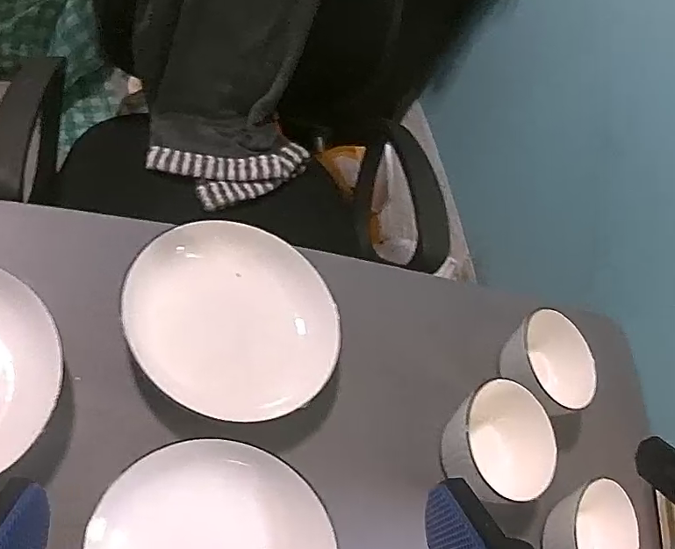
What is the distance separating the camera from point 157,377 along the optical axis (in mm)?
350

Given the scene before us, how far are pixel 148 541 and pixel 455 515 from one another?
0.28 metres

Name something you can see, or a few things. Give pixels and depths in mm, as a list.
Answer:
- grey table [388, 306]: 517 mm
- black office chair [364, 14]: 748 mm

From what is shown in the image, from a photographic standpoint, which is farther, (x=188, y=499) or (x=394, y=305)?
(x=394, y=305)

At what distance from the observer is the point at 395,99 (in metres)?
1.30

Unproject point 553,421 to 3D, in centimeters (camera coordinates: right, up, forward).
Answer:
(24.0, -15.0, 53.8)

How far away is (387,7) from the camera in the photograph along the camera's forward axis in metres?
0.74

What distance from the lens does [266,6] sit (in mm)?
720

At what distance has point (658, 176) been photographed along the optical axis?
66.4 centimetres

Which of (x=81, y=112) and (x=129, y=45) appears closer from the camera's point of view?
(x=129, y=45)

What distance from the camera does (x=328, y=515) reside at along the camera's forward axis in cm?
38.0

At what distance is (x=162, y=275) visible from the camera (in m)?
0.40

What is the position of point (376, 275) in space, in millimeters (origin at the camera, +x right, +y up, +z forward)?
(39, -1, 531)

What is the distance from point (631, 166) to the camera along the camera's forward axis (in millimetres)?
713

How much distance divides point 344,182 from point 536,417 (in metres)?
0.76

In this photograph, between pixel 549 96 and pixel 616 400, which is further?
pixel 549 96

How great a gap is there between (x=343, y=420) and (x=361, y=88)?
1.885 feet

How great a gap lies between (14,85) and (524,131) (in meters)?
0.84
